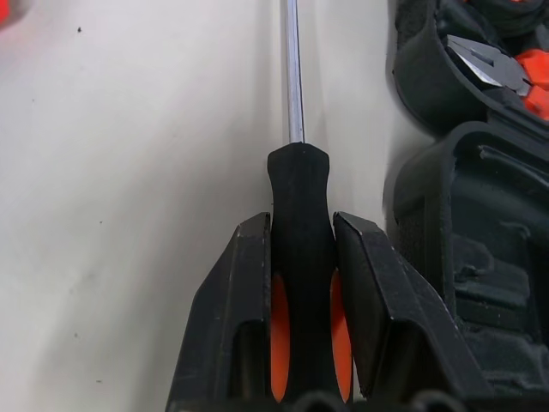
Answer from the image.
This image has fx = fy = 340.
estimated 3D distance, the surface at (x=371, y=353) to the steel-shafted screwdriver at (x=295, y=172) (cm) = 5.0
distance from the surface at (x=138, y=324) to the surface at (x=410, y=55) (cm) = 14.1
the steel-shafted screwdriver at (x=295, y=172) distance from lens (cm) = 9.6
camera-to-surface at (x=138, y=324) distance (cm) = 8.8
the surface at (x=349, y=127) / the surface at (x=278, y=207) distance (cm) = 5.5
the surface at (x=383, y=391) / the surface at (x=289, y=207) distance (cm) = 4.8
